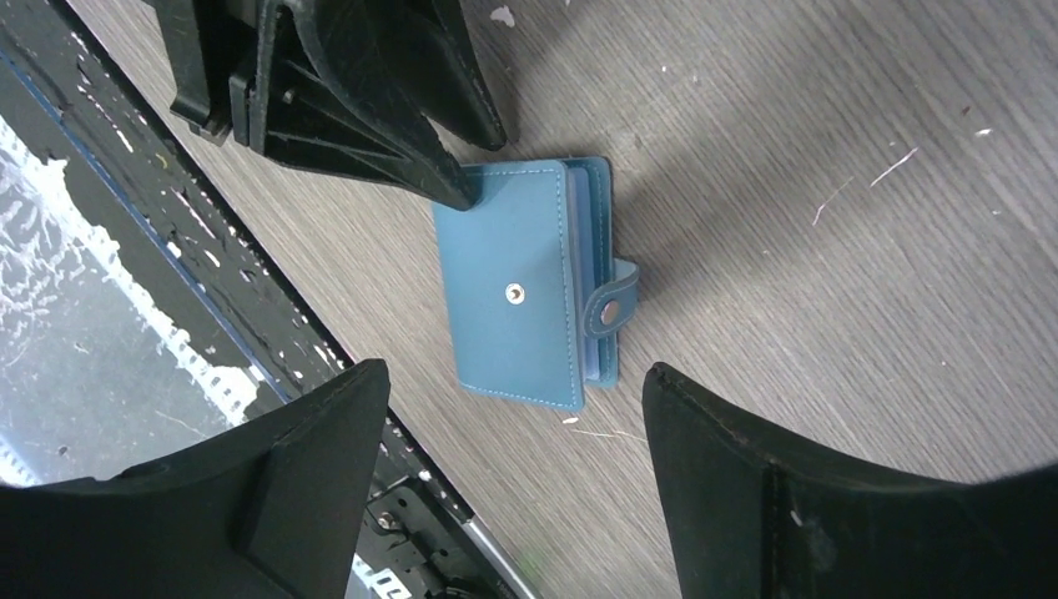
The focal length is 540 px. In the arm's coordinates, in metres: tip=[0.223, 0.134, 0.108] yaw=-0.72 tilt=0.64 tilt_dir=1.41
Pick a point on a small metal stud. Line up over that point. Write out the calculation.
Small metal stud: pixel (515, 293)
Where the gripper would land: (583, 293)
Error right in the picture ≈ -0.029 m
Error up in the picture ≈ -0.004 m
Picture right, in the arm's axes = (cos(yaw), sin(yaw)) = (cos(-0.72), sin(-0.72)) = (0.752, -0.659)
Picture up, in the arm's axes = (-sin(yaw), cos(yaw)) = (0.659, 0.752)
Move = error right * picture right + error up * picture up = -0.029 * (0.752, -0.659) + (-0.004) * (0.659, 0.752) = (-0.024, 0.016) m
Target = tip + move = (0.223, 0.134) + (-0.024, 0.016) = (0.199, 0.150) m
Length of the move = sqrt((-0.024)^2 + 0.016^2) = 0.029 m
Lined up before the move (within 0.02 m)? 0.029 >= 0.02, so no
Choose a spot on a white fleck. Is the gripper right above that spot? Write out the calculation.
White fleck: pixel (905, 159)
Where the gripper would land: (583, 293)
Error right in the picture ≈ 0.103 m
Error up in the picture ≈ 0.053 m
Picture right, in the arm's axes = (cos(yaw), sin(yaw)) = (cos(-0.72), sin(-0.72)) = (0.752, -0.659)
Picture up, in the arm's axes = (-sin(yaw), cos(yaw)) = (0.659, 0.752)
Move = error right * picture right + error up * picture up = 0.103 * (0.752, -0.659) + 0.053 * (0.659, 0.752) = (0.112, -0.028) m
Target = tip + move = (0.223, 0.134) + (0.112, -0.028) = (0.335, 0.106) m
Length of the move = sqrt(0.112^2 + (-0.028)^2) = 0.115 m
Lined up (within 0.02 m)? 0.115 >= 0.02, so no
